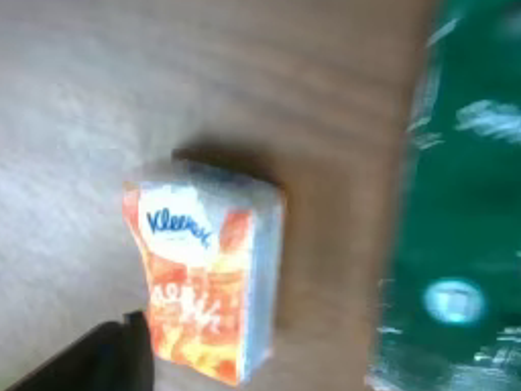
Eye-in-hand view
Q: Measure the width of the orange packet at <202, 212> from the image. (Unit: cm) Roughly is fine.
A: 5
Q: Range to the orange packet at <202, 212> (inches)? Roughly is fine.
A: 9
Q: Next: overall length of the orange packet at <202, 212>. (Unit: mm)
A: 77
